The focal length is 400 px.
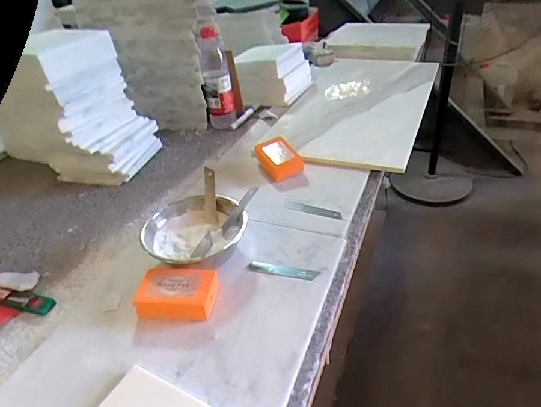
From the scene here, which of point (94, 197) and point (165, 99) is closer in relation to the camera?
point (94, 197)

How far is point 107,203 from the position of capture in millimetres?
764

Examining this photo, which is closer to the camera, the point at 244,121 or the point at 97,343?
the point at 97,343

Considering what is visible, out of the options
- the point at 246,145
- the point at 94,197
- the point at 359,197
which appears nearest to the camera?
the point at 359,197

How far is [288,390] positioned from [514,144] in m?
2.471

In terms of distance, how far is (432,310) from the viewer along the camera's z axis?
1419 mm

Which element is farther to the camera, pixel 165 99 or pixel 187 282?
pixel 165 99

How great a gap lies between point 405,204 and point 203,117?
1308 millimetres

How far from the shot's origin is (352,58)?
4.796ft

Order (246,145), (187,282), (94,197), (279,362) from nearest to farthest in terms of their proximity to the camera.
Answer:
1. (279,362)
2. (187,282)
3. (94,197)
4. (246,145)

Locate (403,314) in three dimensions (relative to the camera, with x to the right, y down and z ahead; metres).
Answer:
(0.468, 0.390, 1.418)

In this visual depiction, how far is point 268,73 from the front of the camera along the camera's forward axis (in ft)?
3.380

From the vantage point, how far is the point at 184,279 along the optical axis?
515mm

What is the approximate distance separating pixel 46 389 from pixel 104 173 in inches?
18.28

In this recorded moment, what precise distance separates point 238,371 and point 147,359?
108 mm

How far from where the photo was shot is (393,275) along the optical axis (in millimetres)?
1626

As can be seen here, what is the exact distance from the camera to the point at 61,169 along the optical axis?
835mm

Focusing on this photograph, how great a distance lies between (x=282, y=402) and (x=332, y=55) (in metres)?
1.344

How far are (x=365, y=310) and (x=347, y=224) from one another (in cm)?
87.2

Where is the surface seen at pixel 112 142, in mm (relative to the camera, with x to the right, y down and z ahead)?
(-317, -121, 806)

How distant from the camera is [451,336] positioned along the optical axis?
4.405 feet

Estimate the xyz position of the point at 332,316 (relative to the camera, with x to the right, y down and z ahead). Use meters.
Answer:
(0.078, 0.141, 0.502)

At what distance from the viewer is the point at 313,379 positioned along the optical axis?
438mm
